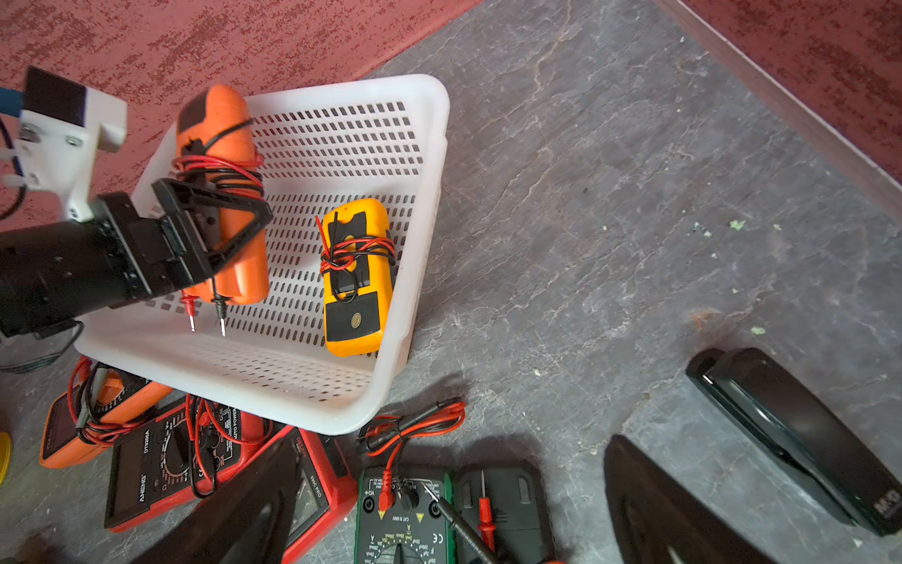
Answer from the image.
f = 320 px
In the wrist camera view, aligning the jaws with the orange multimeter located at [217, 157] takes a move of 18cm left and 6cm up.
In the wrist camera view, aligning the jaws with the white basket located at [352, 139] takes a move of 10cm left and 6cm up.
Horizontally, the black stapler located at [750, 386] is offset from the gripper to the right.
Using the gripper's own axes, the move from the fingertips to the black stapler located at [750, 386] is 18cm right, 5cm down and 8cm forward.
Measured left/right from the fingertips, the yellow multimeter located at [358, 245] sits 8cm left.
